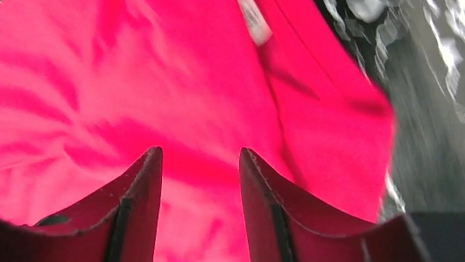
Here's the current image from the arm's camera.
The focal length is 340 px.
**Question:** what sideways move puts the gripper in line with the white label (mm)? Answer in a sentence.
**Answer:** The horizontal offset in the image from the tool tip to the white label is 35 mm to the right.

**Question:** How far are the pincers' tips from the cloth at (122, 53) (mm)? Tell me briefly.
**Answer:** Straight-line range from the fingertips to the cloth: 118 mm.

**Question:** how much further forward from the jaw tips to the white label
(Unit: mm) Answer in a sentence.
**Answer:** Looking down the gripper's axis, the fingertips are behind the white label by 87 mm.

